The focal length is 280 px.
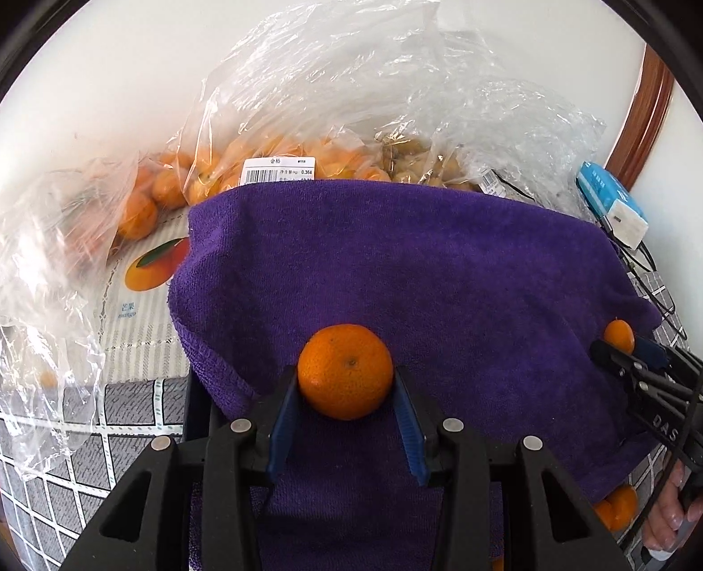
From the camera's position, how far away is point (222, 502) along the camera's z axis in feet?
0.140

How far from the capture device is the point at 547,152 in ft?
0.774

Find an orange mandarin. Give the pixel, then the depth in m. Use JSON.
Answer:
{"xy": [345, 372], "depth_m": 0.100}

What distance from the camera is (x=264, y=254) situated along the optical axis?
15.2 centimetres

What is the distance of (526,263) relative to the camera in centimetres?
18.6

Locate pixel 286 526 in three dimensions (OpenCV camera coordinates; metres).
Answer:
(-0.028, 0.103, 0.082)

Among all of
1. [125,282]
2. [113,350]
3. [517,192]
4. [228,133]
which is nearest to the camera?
[113,350]

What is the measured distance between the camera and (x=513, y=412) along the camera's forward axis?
12.0 centimetres

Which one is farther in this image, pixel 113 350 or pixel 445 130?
pixel 445 130

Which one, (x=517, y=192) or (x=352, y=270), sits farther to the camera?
(x=517, y=192)

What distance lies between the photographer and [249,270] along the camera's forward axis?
14.0 cm

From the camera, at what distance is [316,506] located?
0.294ft

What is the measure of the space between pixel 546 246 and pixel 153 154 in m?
0.358

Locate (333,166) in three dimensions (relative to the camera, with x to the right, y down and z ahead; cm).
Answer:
(-1.3, -8.6, 18.5)

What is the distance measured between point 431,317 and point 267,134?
0.592ft

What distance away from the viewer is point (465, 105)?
0.207 m

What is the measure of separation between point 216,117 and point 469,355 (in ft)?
0.811

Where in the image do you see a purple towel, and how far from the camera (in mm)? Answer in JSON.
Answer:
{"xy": [396, 261], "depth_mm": 172}

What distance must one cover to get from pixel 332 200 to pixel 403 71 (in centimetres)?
15.5
